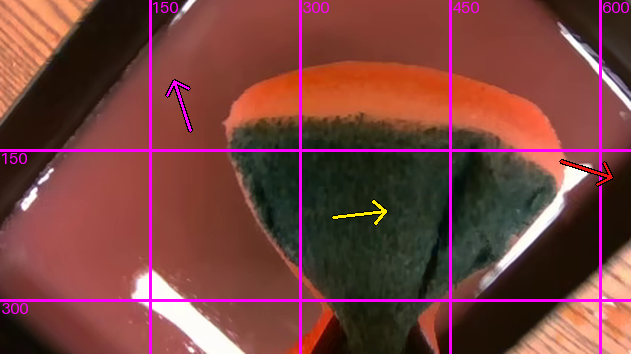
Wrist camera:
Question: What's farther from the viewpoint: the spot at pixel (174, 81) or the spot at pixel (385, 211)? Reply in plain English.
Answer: The farther one is the spot at pixel (174, 81).

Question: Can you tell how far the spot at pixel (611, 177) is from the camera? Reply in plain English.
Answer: I'd estimate 0.177 m.

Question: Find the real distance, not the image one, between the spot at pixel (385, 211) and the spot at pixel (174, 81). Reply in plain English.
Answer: I get 0.157 m.

